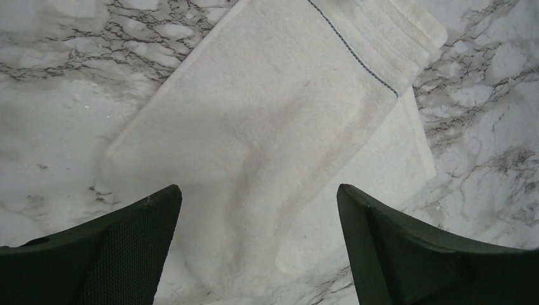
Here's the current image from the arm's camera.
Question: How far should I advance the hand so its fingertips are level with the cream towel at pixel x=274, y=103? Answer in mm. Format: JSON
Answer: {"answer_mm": 110}

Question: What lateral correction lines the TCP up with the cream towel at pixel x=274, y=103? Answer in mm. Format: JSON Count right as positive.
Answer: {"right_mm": 10}

